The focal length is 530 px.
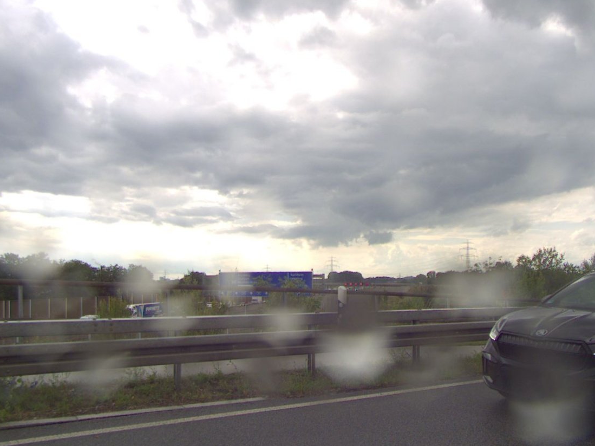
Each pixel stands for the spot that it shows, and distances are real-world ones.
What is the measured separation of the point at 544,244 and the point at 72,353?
69977 mm

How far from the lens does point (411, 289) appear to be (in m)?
13.1

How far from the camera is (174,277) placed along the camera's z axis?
37.0 ft

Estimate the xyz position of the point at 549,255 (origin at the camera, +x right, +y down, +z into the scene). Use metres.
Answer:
(30.63, 3.89, 65.82)

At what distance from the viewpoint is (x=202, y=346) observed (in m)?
6.40

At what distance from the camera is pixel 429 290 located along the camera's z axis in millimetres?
13447

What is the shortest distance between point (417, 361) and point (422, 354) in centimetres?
62

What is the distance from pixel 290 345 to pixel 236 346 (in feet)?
2.52

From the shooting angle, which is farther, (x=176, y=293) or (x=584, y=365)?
(x=176, y=293)

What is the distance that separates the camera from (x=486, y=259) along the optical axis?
62.1 m

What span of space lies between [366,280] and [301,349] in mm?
6032

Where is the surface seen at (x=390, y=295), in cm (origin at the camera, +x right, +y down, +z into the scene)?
(244, 187, 1411)

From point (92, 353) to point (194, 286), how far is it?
206 inches

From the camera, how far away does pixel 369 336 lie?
7679 mm

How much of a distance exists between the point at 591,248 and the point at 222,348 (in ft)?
185

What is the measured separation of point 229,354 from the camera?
6.60m

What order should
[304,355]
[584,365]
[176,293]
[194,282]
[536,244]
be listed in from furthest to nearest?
[536,244], [176,293], [194,282], [304,355], [584,365]

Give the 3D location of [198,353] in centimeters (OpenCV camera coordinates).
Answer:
(-120, 151, 629)

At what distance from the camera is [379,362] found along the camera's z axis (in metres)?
8.08

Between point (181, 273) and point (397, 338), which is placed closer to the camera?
point (397, 338)

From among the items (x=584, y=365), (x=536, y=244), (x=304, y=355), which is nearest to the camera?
(x=584, y=365)

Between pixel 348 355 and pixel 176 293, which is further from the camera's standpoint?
pixel 176 293

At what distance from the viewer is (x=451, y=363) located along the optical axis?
8.63 meters
